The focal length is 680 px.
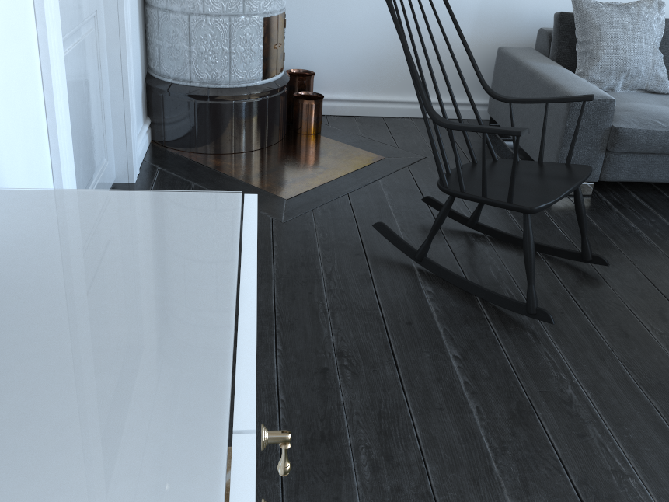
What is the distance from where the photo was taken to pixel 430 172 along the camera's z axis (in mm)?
3347

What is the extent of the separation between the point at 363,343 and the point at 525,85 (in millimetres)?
1950

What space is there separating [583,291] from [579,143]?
2.95 feet

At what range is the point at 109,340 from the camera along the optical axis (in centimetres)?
957

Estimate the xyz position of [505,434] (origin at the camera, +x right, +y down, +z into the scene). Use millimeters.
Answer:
(439, 469, 1811)

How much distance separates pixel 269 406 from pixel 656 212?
2130mm

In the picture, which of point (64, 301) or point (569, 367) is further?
point (64, 301)

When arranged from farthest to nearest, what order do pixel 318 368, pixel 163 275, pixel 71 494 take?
pixel 163 275 > pixel 71 494 > pixel 318 368

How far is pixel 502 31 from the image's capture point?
3.92 metres

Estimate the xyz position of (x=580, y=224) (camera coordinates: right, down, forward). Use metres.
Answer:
(0.91, -0.10, 2.52)

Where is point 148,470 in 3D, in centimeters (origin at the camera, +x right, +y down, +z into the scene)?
(-235, 275, 898)

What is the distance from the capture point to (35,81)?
5.58ft

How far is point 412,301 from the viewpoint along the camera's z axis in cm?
233

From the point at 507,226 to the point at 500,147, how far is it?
1.00 meters

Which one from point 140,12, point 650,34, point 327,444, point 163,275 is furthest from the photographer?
point 163,275

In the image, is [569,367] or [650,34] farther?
[650,34]

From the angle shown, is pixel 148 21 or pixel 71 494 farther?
pixel 71 494

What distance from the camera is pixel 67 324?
9.50 meters

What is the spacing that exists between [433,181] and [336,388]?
1.58 metres

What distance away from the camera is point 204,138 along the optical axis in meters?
3.34

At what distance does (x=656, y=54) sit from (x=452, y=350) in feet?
7.26

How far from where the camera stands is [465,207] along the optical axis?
9.87ft

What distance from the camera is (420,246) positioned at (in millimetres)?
2496
